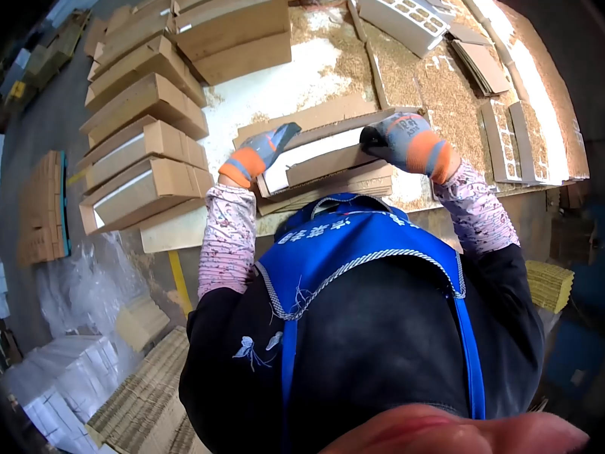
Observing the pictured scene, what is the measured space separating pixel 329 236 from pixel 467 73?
845 millimetres

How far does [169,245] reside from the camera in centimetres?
69.8

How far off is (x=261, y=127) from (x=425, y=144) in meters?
0.436

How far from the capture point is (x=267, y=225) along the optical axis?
69.3cm

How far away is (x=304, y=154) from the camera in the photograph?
45.2 centimetres

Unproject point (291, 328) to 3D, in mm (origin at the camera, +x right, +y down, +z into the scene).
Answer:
(-10, 96, 206)

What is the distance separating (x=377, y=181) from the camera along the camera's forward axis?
1.913ft

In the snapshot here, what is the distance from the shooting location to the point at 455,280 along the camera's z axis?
0.219 metres

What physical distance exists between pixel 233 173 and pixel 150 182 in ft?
0.730

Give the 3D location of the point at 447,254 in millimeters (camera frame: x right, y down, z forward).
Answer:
(190, 36, 260)

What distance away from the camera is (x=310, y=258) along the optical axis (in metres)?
0.268

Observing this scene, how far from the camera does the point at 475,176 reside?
23.6cm

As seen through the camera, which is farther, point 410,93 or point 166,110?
point 410,93

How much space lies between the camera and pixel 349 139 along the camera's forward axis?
1.476 feet

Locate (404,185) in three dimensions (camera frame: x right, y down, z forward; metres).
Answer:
(0.318, -0.127, 0.667)

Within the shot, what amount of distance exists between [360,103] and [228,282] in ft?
1.801

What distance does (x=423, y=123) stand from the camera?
26.2 cm

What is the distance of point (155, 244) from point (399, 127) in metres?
0.800

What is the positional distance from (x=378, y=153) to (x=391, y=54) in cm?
56.6
